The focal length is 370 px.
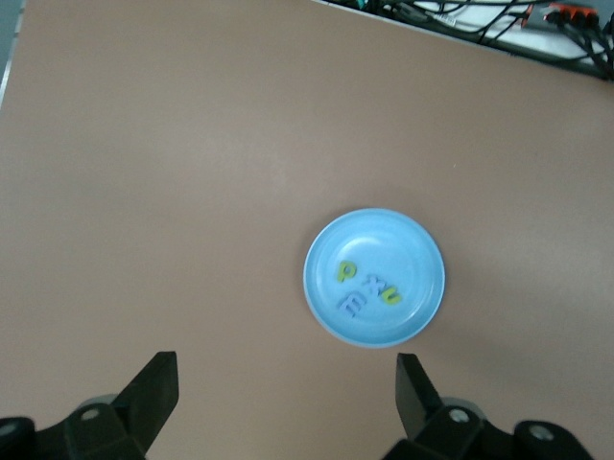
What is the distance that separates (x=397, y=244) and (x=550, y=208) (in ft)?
0.714

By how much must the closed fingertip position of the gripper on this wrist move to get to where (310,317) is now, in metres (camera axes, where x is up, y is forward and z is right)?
(-0.067, 0.410, 0.011)

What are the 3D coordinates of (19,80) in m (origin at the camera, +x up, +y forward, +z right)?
(0.262, 0.627, -0.493)

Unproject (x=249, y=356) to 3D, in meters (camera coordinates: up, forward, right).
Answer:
(-0.196, 0.592, -0.096)

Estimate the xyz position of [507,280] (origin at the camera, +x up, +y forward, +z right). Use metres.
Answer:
(-0.066, 0.531, 0.284)

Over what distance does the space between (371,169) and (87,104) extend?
478mm

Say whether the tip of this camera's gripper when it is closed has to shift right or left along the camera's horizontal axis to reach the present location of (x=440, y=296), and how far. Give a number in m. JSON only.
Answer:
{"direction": "right", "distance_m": 0.193}

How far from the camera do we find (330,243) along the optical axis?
0.551 metres

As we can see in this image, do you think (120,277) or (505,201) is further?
(120,277)

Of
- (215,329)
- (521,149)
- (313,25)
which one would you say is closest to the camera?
(521,149)

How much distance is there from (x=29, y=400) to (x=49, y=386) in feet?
0.158

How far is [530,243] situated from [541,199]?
0.064 meters

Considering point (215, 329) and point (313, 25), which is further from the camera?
point (215, 329)

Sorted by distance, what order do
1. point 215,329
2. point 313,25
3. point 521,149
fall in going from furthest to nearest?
point 215,329
point 313,25
point 521,149

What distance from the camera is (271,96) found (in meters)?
0.567

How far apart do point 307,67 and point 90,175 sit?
0.398 meters

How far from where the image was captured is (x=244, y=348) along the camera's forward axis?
0.593 meters

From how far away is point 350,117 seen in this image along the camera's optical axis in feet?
1.809

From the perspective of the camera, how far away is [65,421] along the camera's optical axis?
0.336ft

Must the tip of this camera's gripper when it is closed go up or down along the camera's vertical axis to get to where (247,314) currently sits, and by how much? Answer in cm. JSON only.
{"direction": "down", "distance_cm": 6.6}

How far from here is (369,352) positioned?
0.564 metres

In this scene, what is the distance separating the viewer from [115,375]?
0.628 metres

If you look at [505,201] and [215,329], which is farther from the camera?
[215,329]

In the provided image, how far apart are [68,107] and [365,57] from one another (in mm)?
492

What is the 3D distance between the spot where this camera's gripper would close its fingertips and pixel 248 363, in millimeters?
461

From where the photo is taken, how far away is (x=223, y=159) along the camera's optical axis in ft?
1.911

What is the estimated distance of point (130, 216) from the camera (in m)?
0.610
